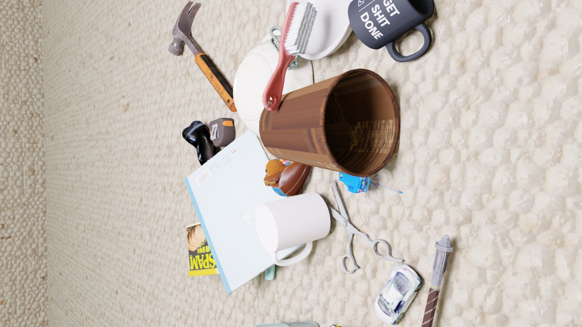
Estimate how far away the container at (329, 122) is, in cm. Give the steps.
Edges: (259, 122), (400, 122)
Physical span across the line of sight: about 19.5 cm
Span in pixels = 400 - 259 = 141 px
Focal length: about 420 px
Distance = focal length * physical span / span in pixels = 420 * 19.5 / 141 = 58.1 cm
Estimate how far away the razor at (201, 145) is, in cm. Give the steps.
Edges: (190, 123), (211, 157)
Physical span across the line of sight: about 8.3 cm
Span in pixels = sqrt((211 - 190)^2 + (157 - 123)^2) = 40 px
Distance = focal length * physical span / span in pixels = 420 * 8.3 / 40 = 87.2 cm
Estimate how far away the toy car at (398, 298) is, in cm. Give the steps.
Edges: (412, 268), (381, 320)
Physical span across the line of sight: about 7.8 cm
Span in pixels = sqrt((412 - 381)^2 + (320 - 268)^2) = 61 px
Distance = focal length * physical span / span in pixels = 420 * 7.8 / 61 = 53.7 cm
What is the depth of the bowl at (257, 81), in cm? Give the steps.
Edges: (245, 126), (311, 61)
Physical span across the line of sight: about 15.9 cm
Span in pixels = sqrt((311 - 245)^2 + (126 - 61)^2) = 93 px
Distance = focal length * physical span / span in pixels = 420 * 15.9 / 93 = 71.8 cm
